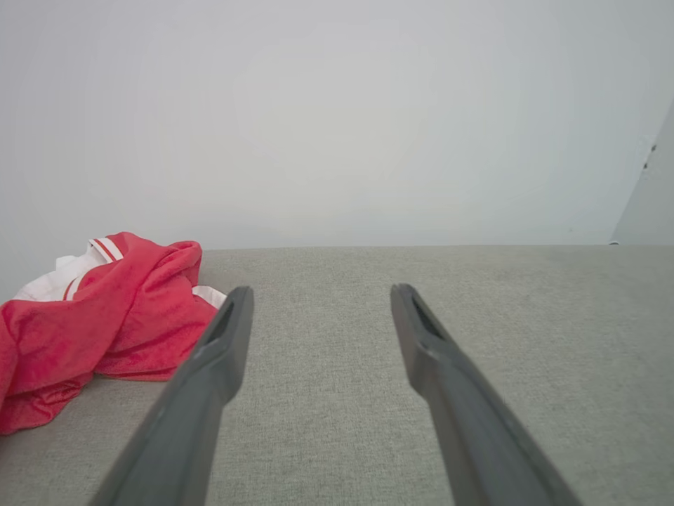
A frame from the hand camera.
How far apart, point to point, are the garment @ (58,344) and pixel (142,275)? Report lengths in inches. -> 2.6 inches.
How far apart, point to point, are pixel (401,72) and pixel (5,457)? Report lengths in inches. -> 23.8 inches.
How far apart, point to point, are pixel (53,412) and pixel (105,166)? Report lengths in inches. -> 16.3 inches.
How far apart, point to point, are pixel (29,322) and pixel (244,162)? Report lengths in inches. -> 15.7 inches.
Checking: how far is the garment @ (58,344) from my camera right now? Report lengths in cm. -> 21.3 centimeters.
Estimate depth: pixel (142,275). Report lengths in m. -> 0.251 meters.
